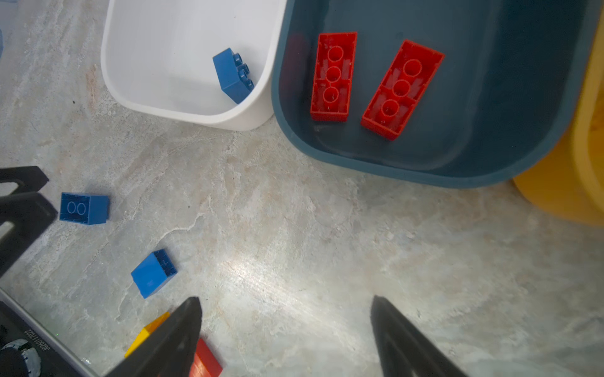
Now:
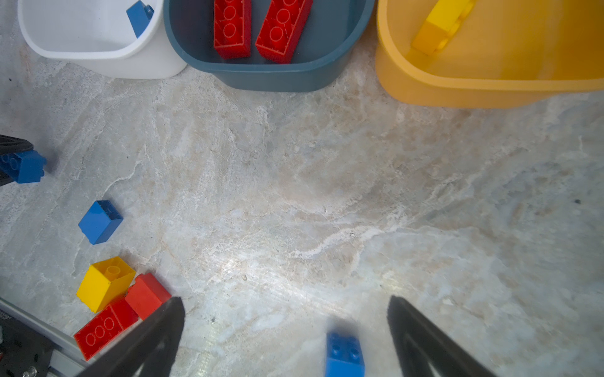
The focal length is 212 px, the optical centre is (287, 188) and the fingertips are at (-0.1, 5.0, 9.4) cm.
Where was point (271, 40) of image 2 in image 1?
[382, 114]
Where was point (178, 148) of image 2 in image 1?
[247, 208]
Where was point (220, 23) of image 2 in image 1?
[320, 83]
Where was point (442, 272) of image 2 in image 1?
out of view
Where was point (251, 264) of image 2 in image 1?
[319, 357]
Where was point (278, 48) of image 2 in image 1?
[390, 126]
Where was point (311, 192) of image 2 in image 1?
[403, 290]
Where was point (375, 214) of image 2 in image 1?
[485, 334]
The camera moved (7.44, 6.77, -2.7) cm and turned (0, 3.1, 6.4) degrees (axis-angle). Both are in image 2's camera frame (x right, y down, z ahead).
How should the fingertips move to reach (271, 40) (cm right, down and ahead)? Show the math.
Same point in image 1: (382, 114)
Lens distortion: small
Without the rotation = (382, 114) rotated by (0, -3.1, -6.4) degrees = (360, 106)
Parallax in x = 360 - 271 = 89 px
Pixels from centre = 360 - 287 = 73 px
Depth = (focal length × move right - pixels from centre × move ahead) / parallax = (212 × 7.44 - 73 × (-2.7)) / 89 = (1577.28 - (-197.1)) / 89 = 1774.38 / 89 = 19.9 cm
Right of the camera ≈ -1.5 cm
Down from the camera ≈ -13.1 cm
From the fingertips = (right, down, depth) - fingertips = (-1.5, -13.1, 19.9) - (-0.1, 5.0, 9.4) = (-1.4, -18.1, 10.5) cm
Would the fingertips close on that exact spot? no
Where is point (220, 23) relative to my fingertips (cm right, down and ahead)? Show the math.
Same point in image 1: (320, 83)
Lens distortion: small
Without the rotation = (320, 83) rotated by (0, -3.1, -6.4) degrees = (297, 81)
Parallax in x = 297 - 220 = 77 px
Pixels from centre = 297 - 287 = 10 px
Depth = (focal length × move right - pixels from centre × move ahead) / parallax = (212 × 7.44 - 10 × (-2.7)) / 77 = (1577.28 - (-27)) / 77 = 1604.28 / 77 = 20.8 cm
Right of the camera ≈ -6.5 cm
Down from the camera ≈ -15.2 cm
From the fingertips = (right, down, depth) - fingertips = (-6.5, -15.2, 20.8) - (-0.1, 5.0, 9.4) = (-6.4, -20.2, 11.4) cm
Would the fingertips close on that exact spot? no
